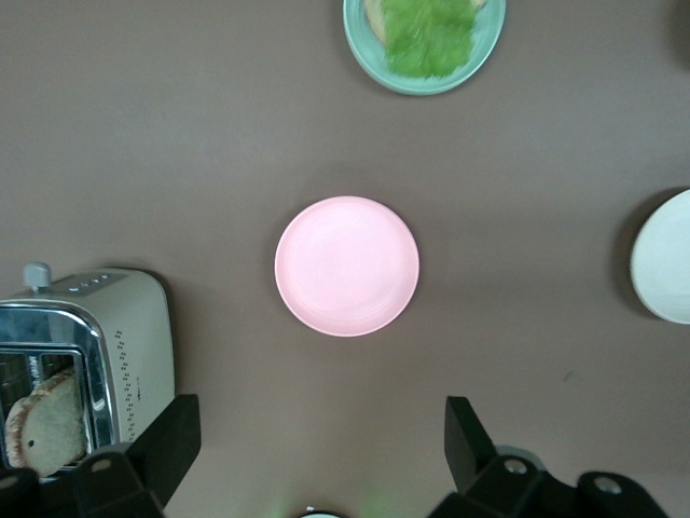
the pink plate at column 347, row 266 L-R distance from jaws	8mm right
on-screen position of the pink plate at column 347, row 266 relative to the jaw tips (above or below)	above
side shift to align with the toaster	265mm left
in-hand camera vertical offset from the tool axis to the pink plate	20mm up
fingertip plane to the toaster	288mm
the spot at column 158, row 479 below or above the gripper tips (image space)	below
